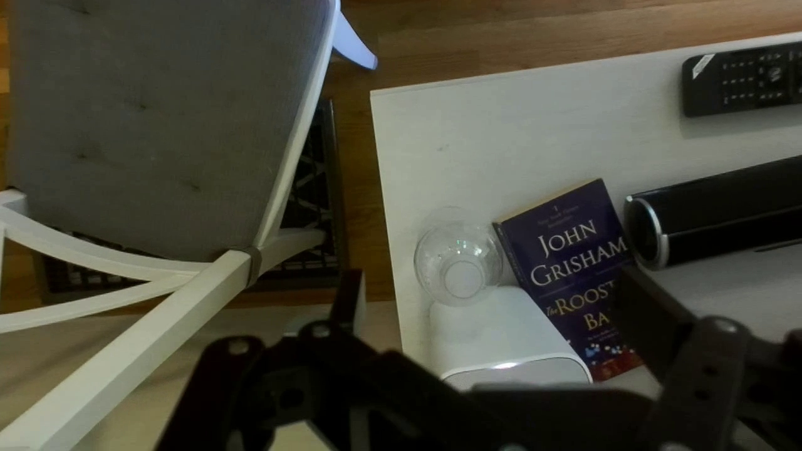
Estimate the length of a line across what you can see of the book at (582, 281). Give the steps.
True size ≈ 18.4 cm
Opposite edges: (547, 201), (622, 371)
Size in pixels = √((622 − 547)² + (371 − 201)²) = 186 px
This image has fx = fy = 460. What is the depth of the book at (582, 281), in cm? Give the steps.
Depth = focal length × true size / size in pixels = 460 × 18.4 / 186 = 45.5 cm
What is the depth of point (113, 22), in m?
0.609
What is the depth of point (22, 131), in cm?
65.7
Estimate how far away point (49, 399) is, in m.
0.367
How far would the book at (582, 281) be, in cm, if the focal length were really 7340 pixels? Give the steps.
Depth = focal length × true size / size in pixels = 7340 × 18.4 / 186 = 726.1 cm
